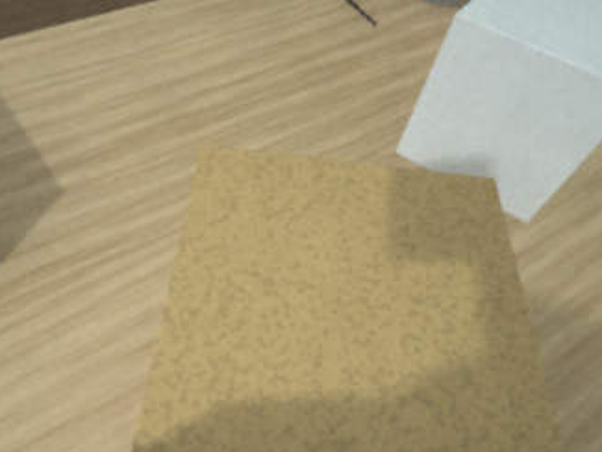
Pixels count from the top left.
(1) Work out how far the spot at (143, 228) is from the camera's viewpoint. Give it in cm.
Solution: 25.3 centimeters.
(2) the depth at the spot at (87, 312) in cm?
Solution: 21.2 centimeters.
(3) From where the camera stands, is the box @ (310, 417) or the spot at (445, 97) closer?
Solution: The box @ (310, 417).
